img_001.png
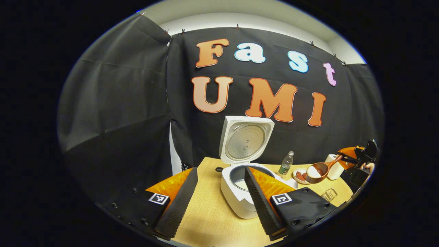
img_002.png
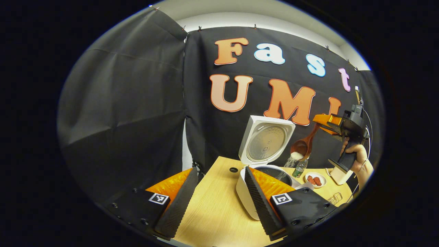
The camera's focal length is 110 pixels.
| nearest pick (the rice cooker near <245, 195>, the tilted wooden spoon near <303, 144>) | the tilted wooden spoon |
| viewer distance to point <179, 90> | 806 mm |
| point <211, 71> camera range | 786 mm |
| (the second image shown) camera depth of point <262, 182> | 99 mm |
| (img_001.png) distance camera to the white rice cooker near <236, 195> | 293 mm |
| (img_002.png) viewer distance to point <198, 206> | 336 mm |
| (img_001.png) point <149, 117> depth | 637 mm |
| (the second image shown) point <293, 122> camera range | 657 mm |
